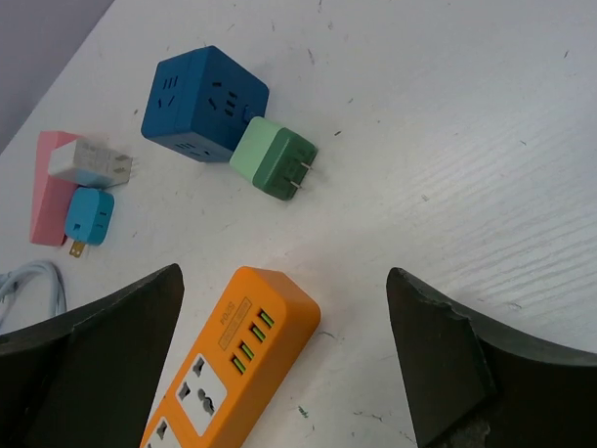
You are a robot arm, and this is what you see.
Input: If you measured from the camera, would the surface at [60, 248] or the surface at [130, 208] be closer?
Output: The surface at [130, 208]
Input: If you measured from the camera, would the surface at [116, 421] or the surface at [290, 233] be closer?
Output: The surface at [116, 421]
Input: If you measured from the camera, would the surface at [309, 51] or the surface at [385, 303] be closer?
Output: The surface at [385, 303]
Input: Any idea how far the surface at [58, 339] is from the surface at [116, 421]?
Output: About 3.3 cm
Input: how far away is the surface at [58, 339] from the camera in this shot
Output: About 7.8 cm
